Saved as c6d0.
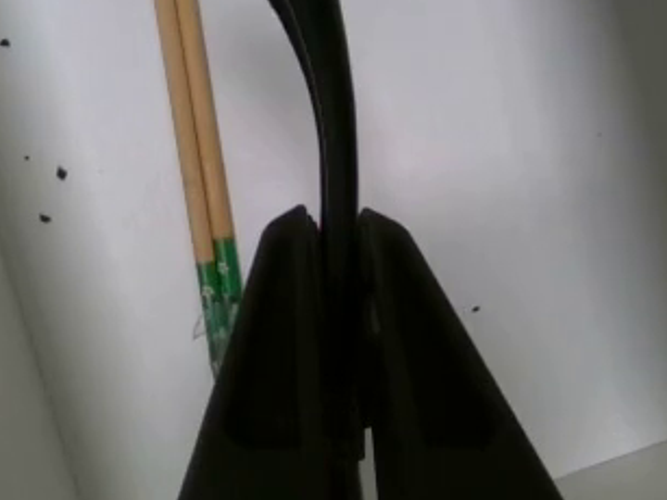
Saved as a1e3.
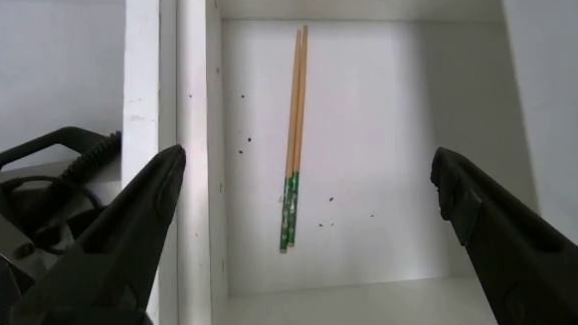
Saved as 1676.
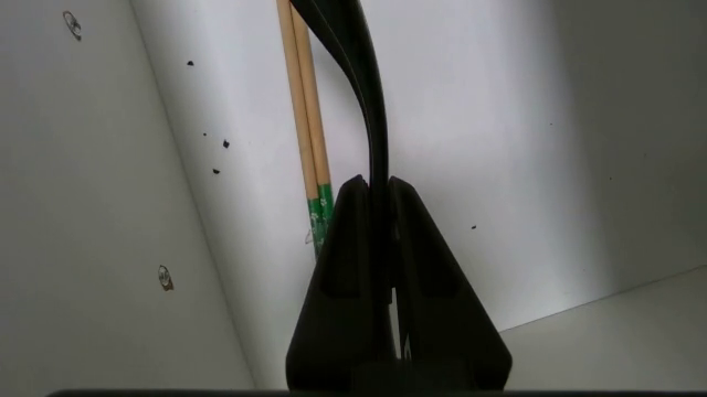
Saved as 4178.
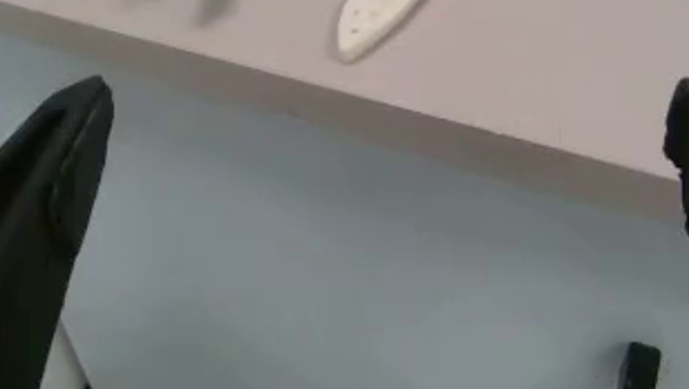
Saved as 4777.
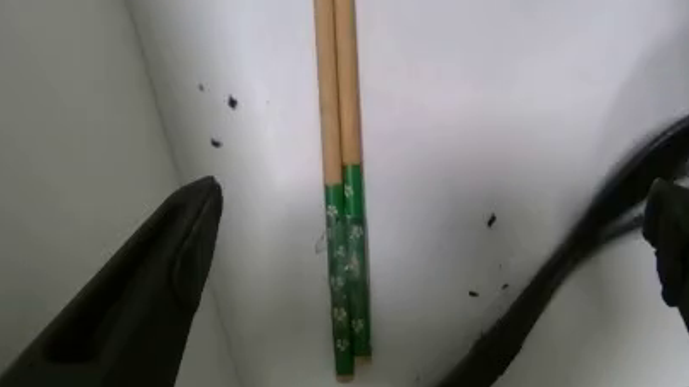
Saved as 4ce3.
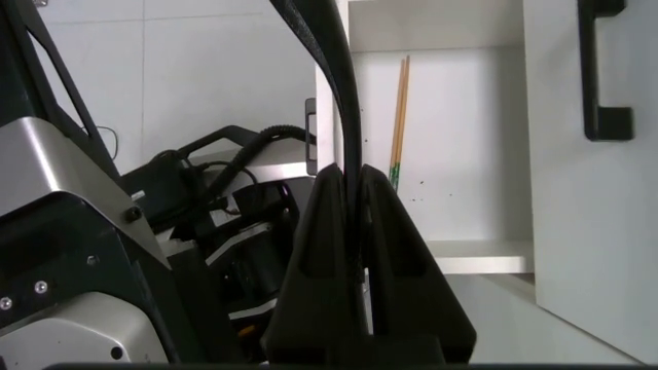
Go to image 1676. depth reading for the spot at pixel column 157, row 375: 13.2 cm
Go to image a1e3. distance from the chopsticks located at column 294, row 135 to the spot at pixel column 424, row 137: 14.0 cm
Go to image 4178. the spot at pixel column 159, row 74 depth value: 28.2 cm
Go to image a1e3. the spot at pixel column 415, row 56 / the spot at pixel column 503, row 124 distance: 12.4 cm
